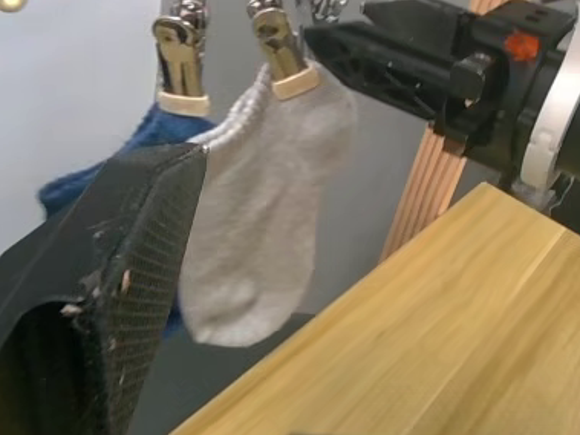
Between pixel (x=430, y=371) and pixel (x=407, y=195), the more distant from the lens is pixel (x=407, y=195).
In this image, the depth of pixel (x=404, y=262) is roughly 51cm.
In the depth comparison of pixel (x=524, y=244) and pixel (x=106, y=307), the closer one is pixel (x=106, y=307).
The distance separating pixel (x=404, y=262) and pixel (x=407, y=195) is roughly 16cm.
